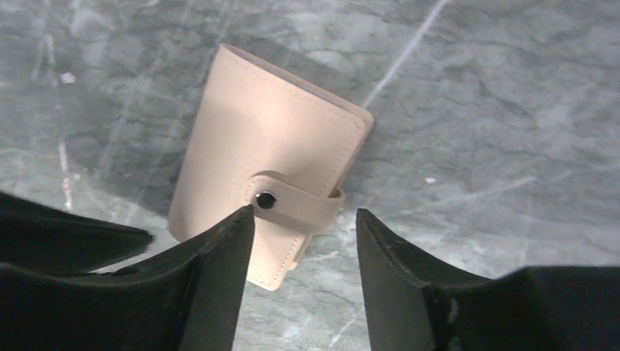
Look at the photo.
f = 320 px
The tan card holder near (281, 133) is located 4 centimeters from the end effector's fingertips.
